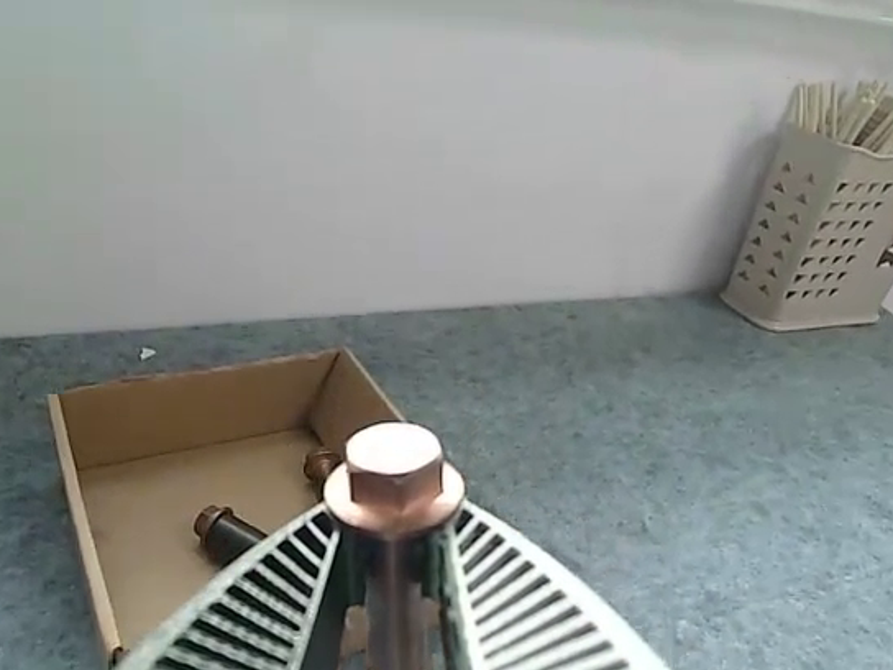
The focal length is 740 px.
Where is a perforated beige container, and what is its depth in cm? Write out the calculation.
Position in the image: (842, 212)
Edges: (801, 328), (866, 151)
Apparent size = √((866 - 801)² + (328 - 151)²) = 189 px
True size ≈ 15.1 cm
Distance = focal length · true size / apparent size = 740 · 15.1 / 189 = 59.1 cm
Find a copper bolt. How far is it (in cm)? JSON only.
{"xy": [394, 491], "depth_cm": 11.3}
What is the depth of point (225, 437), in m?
0.398
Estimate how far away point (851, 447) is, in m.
0.502
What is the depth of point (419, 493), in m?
0.114
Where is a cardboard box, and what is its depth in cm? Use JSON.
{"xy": [158, 447], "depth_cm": 38.2}
